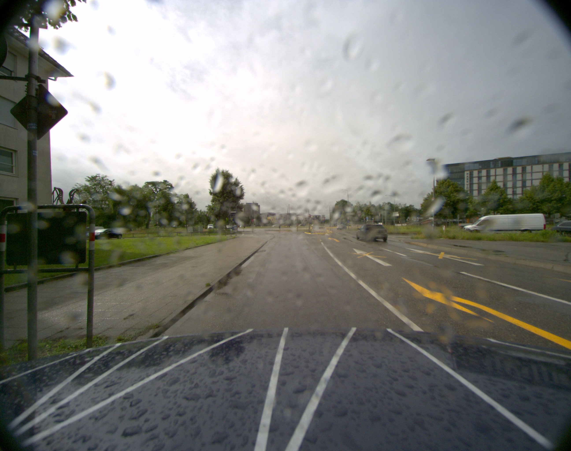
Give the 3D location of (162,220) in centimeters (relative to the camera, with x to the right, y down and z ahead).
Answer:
(-2798, -171, 4499)

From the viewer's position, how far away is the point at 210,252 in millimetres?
12144

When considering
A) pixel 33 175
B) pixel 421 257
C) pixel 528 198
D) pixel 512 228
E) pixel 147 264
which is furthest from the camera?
pixel 528 198

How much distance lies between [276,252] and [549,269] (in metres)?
10.9

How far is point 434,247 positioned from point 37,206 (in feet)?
78.6

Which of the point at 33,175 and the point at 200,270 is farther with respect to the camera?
the point at 33,175

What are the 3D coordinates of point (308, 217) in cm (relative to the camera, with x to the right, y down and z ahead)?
(397, -184, 3575)

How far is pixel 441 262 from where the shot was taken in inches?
318

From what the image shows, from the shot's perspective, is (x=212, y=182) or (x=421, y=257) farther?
(x=212, y=182)

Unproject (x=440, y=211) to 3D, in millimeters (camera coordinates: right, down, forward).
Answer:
(40283, -4195, 52616)

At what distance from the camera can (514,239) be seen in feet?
50.9

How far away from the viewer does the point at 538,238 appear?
15485mm

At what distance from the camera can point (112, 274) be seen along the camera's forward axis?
258 inches

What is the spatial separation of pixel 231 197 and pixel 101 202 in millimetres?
33691

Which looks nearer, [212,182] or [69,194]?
[69,194]

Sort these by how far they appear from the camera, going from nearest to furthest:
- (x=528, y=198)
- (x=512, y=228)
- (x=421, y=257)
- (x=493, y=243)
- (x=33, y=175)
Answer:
(x=421, y=257) < (x=33, y=175) < (x=493, y=243) < (x=512, y=228) < (x=528, y=198)

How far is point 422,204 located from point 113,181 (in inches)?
3217

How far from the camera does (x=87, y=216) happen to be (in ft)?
142

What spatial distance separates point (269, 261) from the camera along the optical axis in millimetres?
9349

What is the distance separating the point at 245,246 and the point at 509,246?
688 inches

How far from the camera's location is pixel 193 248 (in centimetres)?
1310

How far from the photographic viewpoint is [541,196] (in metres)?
46.7

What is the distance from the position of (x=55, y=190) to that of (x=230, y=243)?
14.0 meters
